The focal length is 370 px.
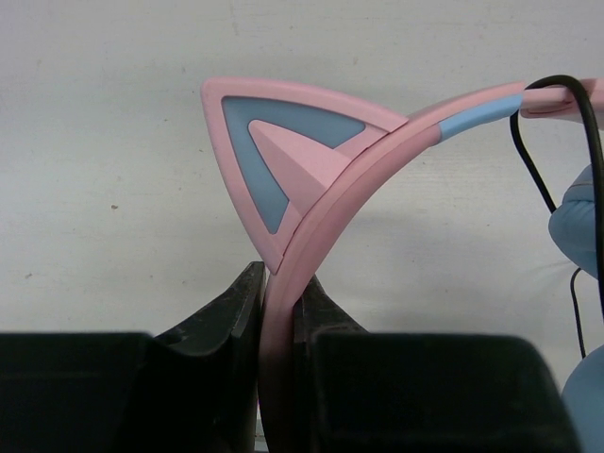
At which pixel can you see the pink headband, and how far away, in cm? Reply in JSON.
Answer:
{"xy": [377, 160], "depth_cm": 9.6}

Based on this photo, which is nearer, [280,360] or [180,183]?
[280,360]

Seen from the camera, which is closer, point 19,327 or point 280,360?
point 280,360

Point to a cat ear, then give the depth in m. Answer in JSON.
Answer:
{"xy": [275, 152], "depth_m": 0.097}

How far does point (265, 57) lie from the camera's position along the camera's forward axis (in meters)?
0.36

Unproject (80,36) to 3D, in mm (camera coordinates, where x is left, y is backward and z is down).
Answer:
(218, -372, -197)

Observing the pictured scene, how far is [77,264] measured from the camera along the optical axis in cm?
37.9

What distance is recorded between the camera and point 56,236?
0.38 m

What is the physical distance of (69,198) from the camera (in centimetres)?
37.8

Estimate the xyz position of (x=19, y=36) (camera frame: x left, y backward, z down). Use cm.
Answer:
(28.4, -37.8, -19.9)

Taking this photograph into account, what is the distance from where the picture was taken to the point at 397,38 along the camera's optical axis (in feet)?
1.13

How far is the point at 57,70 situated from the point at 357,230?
34.5cm

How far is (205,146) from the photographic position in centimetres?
36.4

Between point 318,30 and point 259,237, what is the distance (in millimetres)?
318

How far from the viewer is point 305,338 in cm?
7.5

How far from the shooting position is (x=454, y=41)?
1.118ft

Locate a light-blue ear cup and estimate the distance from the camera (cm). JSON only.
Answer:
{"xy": [580, 217], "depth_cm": 12.2}

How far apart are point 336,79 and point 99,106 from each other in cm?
23.9

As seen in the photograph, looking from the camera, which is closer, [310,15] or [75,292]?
[310,15]

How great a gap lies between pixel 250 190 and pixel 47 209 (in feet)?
1.23
